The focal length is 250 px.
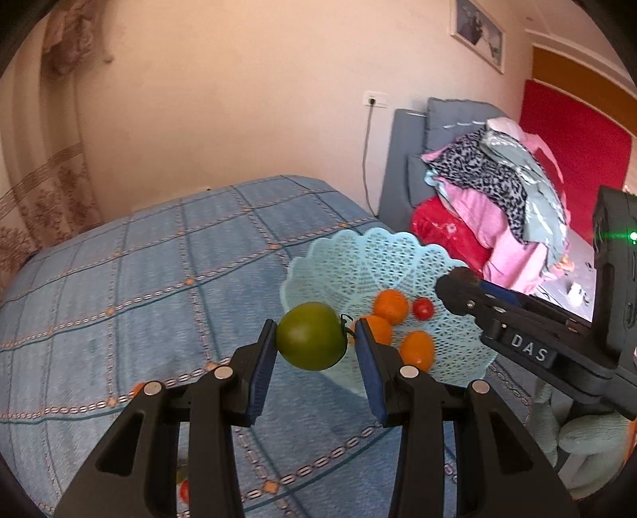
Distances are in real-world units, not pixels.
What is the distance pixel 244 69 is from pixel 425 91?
119.5cm

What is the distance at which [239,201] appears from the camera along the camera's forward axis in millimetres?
458

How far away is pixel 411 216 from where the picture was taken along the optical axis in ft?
4.82

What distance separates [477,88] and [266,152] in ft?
6.47

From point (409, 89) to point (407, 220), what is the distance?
890mm

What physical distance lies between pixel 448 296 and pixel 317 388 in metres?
0.14

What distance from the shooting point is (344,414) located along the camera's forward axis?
184 mm

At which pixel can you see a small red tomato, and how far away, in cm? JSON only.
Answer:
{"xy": [423, 309], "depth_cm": 24.5}

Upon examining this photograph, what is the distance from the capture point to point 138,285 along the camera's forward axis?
10.84 inches

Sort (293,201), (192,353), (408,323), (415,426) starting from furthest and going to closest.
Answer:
(293,201), (408,323), (192,353), (415,426)

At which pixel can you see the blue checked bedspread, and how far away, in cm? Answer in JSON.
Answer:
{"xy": [159, 278], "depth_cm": 29.0}

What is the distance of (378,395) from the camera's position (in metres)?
0.07

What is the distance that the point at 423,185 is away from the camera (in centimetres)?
133.6

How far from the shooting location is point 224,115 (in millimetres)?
899

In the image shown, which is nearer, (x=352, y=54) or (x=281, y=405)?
(x=281, y=405)

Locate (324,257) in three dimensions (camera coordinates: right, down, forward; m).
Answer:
(0.009, -0.006, 0.276)

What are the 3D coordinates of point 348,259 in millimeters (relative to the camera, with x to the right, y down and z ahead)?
(40, -4, 292)

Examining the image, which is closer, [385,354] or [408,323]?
[385,354]

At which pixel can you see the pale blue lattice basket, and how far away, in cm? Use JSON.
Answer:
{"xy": [358, 254], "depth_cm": 29.6}

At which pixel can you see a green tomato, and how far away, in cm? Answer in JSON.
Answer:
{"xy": [311, 336], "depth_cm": 10.4}

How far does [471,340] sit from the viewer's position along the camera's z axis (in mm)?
202
